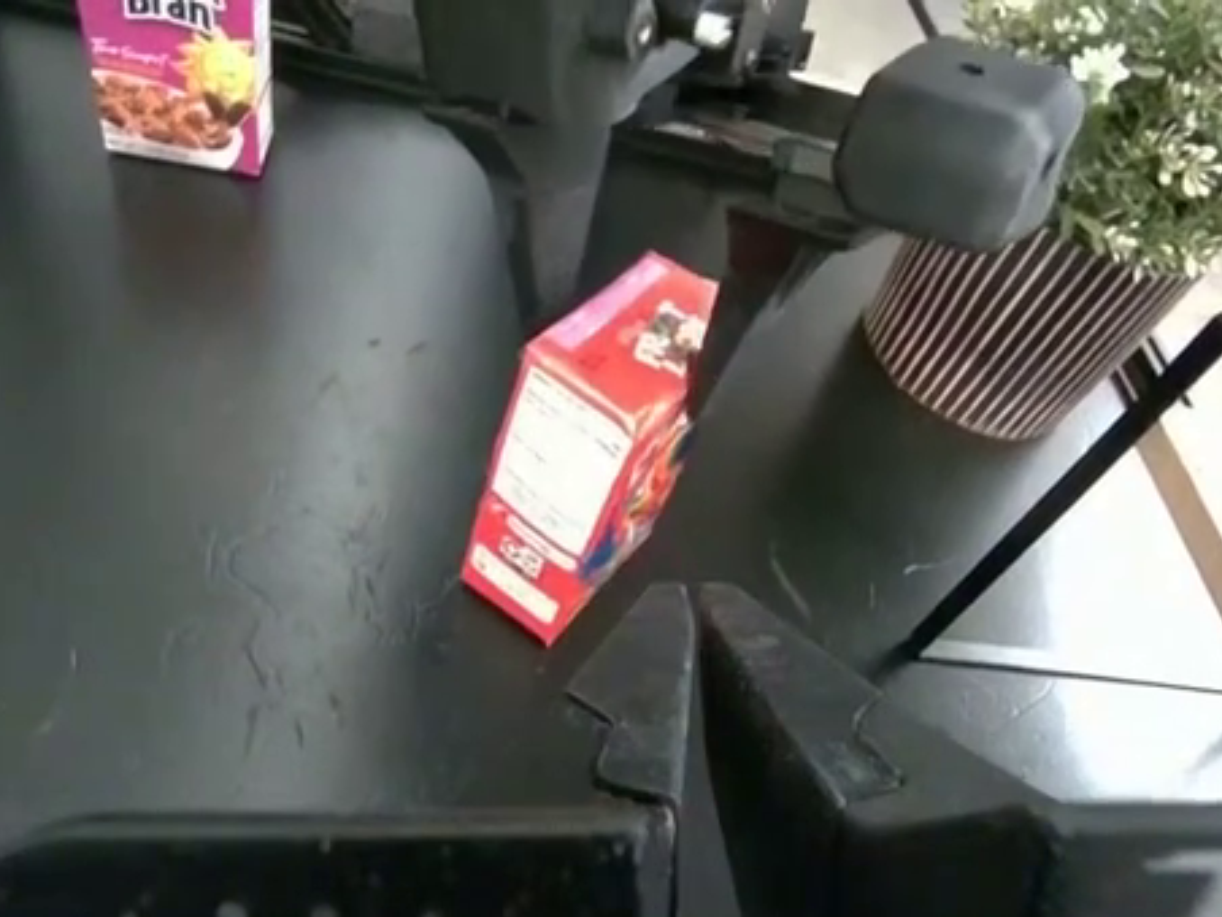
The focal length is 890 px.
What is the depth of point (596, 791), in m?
0.060
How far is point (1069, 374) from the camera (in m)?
0.431
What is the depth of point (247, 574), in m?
0.309
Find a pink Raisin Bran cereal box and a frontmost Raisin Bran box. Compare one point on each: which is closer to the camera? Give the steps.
Pink Raisin Bran cereal box: pixel (179, 50), depth ≈ 39.7 cm
Frontmost Raisin Bran box: pixel (593, 428), depth ≈ 24.7 cm
Comparison: 24.7 < 39.7
Answer: frontmost Raisin Bran box
